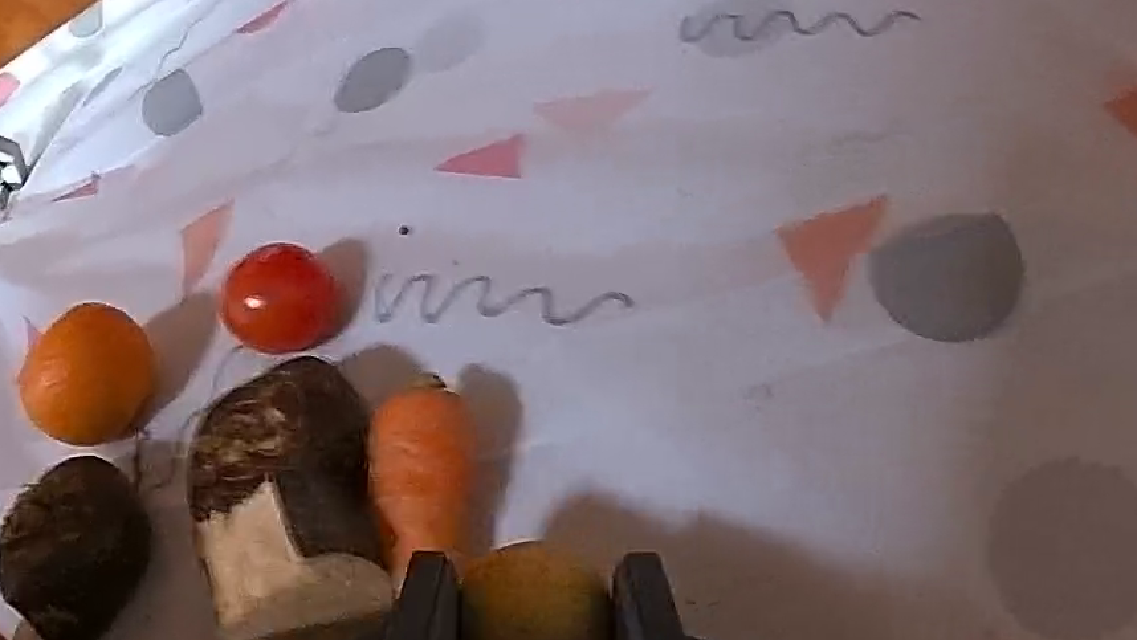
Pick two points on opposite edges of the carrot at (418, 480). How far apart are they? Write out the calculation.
Actual size ≈ 1.9 cm
Opposite edges: (370, 480), (475, 480)
Apparent size = 475 − 370 = 105 px
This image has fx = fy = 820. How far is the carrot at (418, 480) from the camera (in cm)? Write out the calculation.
Distance from the camera = focal length × actual size / apparent size = 820 × 1.9 / 105 = 14.8 cm
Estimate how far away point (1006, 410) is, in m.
0.12
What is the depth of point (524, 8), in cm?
25.4
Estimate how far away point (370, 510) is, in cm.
14.6
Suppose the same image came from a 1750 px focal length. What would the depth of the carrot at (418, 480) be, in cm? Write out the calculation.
Distance from the camera = focal length × actual size / apparent size = 1750 × 1.9 / 105 = 31.7 cm
